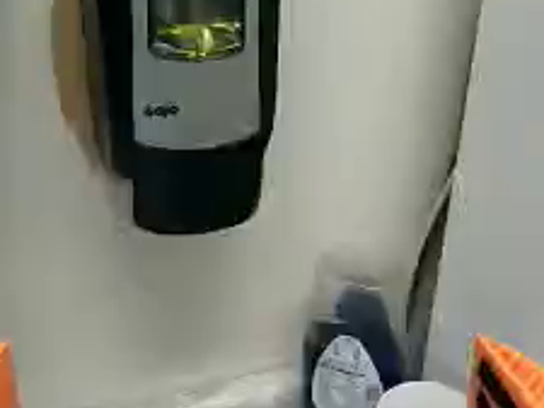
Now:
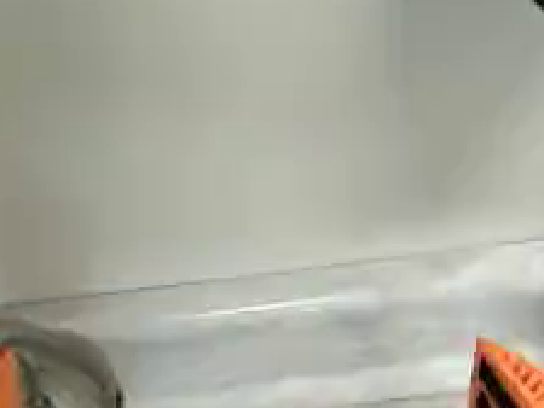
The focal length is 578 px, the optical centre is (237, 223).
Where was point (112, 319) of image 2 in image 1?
out of view
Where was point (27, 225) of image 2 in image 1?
out of view
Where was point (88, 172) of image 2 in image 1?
out of view
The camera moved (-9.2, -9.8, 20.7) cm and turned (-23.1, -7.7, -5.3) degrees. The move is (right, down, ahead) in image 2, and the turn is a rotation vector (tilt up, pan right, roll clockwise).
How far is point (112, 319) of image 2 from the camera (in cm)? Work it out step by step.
In image 1: out of view, so can't triangulate
Estimated depth ≈ 36.2 cm
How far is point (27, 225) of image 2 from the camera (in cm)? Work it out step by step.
In image 1: out of view, so can't triangulate
Estimated depth ≈ 30.7 cm
